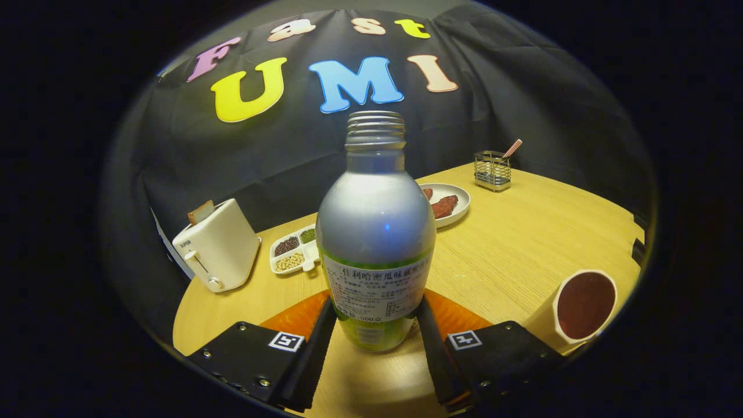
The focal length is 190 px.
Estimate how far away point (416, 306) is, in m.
0.112
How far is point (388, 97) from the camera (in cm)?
58.1
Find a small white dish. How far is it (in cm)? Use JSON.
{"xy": [442, 189], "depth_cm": 45.1}
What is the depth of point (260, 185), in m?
0.532
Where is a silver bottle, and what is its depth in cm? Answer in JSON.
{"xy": [375, 227], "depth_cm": 7.6}
